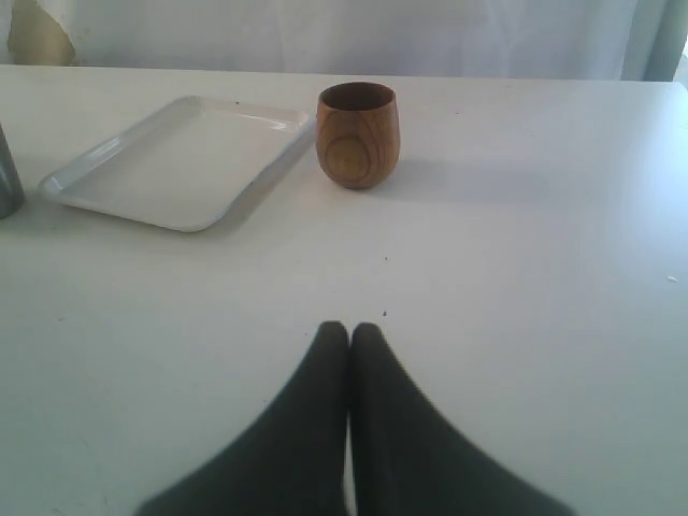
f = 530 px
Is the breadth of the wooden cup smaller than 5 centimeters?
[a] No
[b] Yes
a
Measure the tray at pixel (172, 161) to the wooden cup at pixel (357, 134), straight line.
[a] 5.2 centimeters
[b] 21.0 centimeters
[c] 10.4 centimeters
b
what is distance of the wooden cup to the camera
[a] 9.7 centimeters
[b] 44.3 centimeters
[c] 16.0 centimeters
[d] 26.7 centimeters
b
